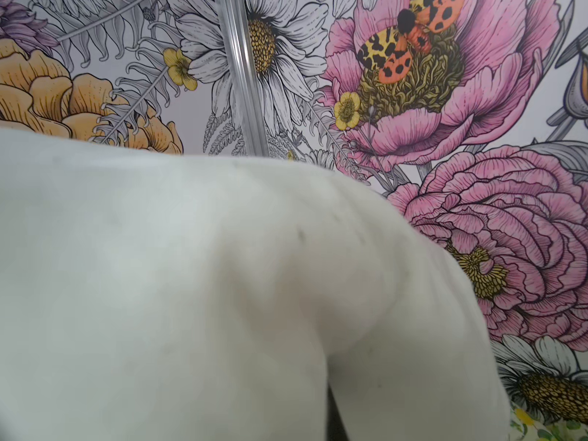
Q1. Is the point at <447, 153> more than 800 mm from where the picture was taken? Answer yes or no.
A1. No

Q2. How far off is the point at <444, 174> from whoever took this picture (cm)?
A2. 38.5 cm

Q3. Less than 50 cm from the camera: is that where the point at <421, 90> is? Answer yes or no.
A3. Yes

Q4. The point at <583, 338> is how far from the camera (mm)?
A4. 323 mm

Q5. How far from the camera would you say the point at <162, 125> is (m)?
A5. 0.496 m

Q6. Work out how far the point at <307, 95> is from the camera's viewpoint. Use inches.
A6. 20.2 in

